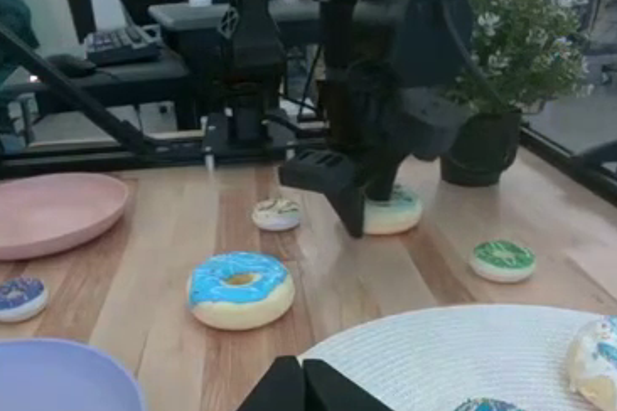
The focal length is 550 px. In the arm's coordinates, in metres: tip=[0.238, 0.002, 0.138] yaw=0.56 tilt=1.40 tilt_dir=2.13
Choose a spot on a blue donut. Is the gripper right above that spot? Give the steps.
Blue donut: pixel (236, 278)
Where the gripper would land: below the picture
Error right in the picture ≈ -0.023 m
Error up in the picture ≈ 0.287 m
Picture right, in the arm's axes = (cos(yaw), sin(yaw)) = (cos(0.56), sin(0.56)) = (0.847, 0.531)
Picture up, in the arm's axes = (-sin(yaw), cos(yaw)) = (-0.531, 0.847)
Move = error right × picture right + error up × picture up = -0.023 × (0.847, 0.531) + 0.287 × (-0.531, 0.847) = (-0.172, 0.231) m
New position = tip + move = (0.238, 0.002) + (-0.172, 0.231) = (0.066, 0.233) m
Length of the move = √((-0.172)² + 0.231²) = 0.288 m
Lined up (within 0.02 m)? 0.288 ≥ 0.02, so no
